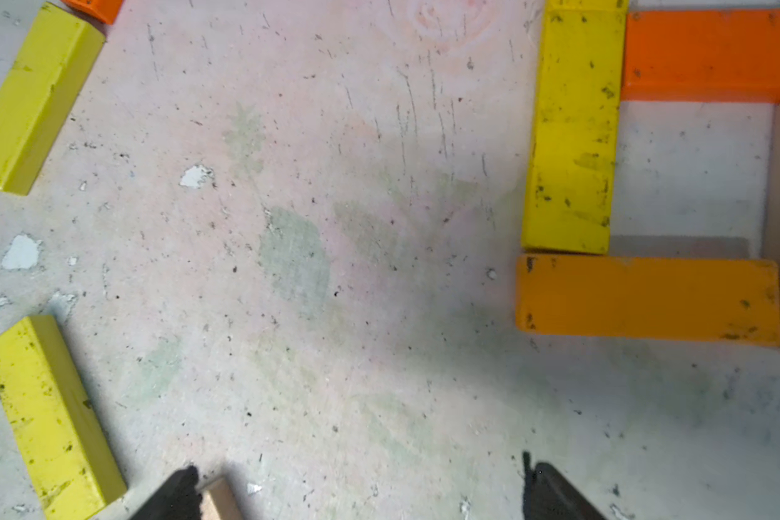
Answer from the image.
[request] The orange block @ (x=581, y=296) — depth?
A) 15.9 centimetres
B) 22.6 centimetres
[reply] A
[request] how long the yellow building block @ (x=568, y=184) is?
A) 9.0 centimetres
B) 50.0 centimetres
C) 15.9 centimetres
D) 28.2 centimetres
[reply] A
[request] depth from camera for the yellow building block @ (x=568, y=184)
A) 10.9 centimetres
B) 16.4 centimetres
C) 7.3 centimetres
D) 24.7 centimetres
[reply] B
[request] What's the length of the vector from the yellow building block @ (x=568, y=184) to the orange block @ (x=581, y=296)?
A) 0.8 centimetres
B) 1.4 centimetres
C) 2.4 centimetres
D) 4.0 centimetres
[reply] D
